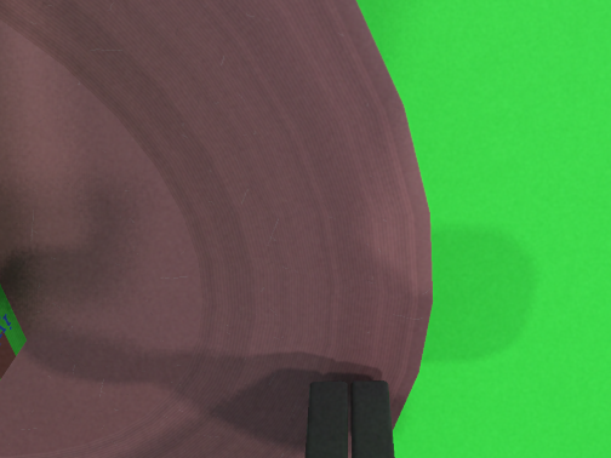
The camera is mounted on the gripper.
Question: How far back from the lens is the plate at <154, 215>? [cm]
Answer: About 12.1 cm

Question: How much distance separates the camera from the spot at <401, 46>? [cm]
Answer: About 10.2 cm

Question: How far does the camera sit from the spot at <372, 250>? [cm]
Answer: About 10.6 cm

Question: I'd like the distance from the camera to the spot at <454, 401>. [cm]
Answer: About 15.9 cm

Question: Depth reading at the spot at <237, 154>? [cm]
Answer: About 10.5 cm

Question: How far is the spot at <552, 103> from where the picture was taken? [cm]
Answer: About 10.7 cm

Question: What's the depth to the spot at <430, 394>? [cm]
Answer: About 15.7 cm

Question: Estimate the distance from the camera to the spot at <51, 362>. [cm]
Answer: About 14.8 cm

